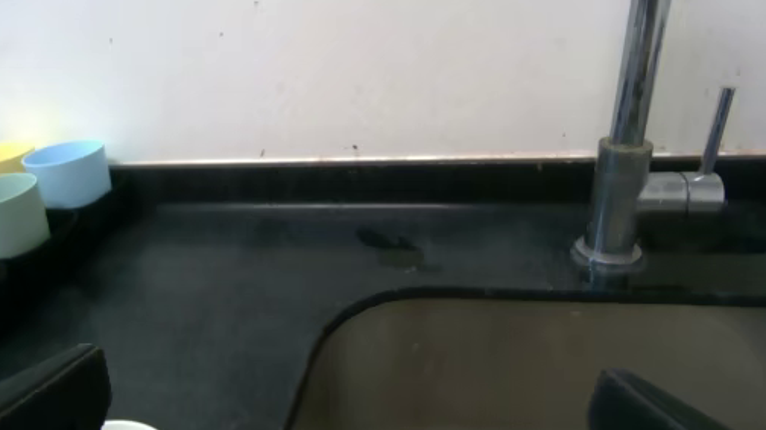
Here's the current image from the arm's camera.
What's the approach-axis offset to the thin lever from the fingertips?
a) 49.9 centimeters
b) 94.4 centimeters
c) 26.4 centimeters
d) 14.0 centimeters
c)
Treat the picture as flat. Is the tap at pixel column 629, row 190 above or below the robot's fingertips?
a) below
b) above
b)
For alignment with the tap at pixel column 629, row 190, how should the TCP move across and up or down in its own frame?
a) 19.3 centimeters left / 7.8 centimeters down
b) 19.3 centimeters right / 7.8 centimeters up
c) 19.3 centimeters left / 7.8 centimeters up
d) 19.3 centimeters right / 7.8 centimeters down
d)
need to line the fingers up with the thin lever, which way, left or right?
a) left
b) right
b)
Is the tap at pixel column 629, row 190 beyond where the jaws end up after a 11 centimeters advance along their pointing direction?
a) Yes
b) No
a)
